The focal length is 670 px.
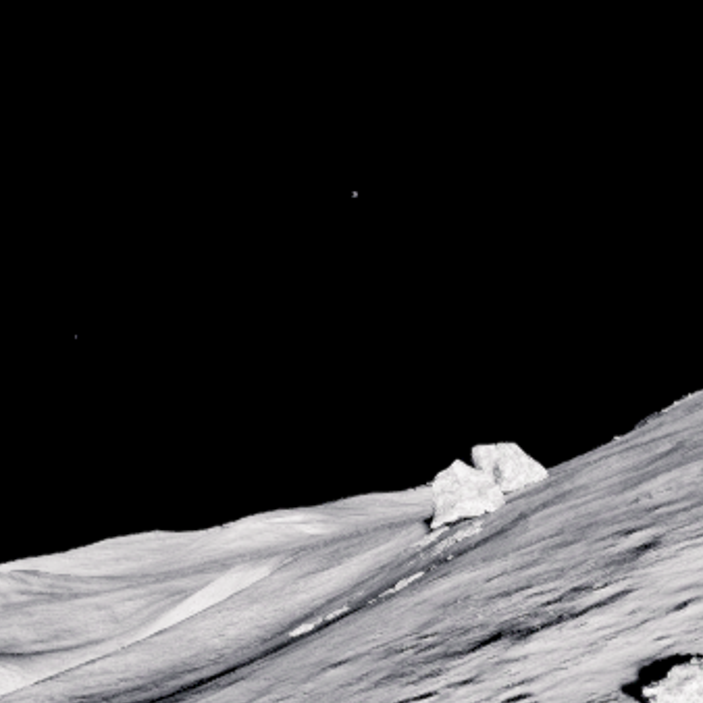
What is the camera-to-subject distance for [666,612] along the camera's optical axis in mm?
18667

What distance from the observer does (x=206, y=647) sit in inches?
2326

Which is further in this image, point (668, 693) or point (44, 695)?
point (44, 695)

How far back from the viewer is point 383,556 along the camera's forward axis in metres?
66.6

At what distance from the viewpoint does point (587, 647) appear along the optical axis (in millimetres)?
18150

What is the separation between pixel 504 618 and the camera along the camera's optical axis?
23221 mm

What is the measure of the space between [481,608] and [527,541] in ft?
32.8

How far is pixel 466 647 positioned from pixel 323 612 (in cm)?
3298

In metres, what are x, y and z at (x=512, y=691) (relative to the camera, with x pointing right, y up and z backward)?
(4.28, -9.21, -16.87)

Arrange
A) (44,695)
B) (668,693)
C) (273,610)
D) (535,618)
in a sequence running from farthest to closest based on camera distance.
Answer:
1. (273,610)
2. (44,695)
3. (535,618)
4. (668,693)

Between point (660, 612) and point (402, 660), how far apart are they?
8.85 m

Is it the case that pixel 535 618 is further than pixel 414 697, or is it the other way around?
pixel 535 618

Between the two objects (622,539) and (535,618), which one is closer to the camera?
(535,618)

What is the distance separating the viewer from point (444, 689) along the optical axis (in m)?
18.6

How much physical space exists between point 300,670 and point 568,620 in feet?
39.9

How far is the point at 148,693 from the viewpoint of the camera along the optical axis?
148 ft

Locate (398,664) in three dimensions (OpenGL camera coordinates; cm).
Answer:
(166, -1141, -2252)

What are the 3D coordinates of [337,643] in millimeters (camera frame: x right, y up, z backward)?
(-654, -13722, -28921)

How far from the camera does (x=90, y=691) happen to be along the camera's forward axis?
53754 millimetres

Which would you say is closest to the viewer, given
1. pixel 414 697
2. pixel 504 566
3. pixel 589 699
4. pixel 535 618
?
pixel 589 699

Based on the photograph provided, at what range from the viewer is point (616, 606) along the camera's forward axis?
67.2 feet

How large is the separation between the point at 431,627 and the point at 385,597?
11.2 metres

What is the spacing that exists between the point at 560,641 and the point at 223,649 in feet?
147
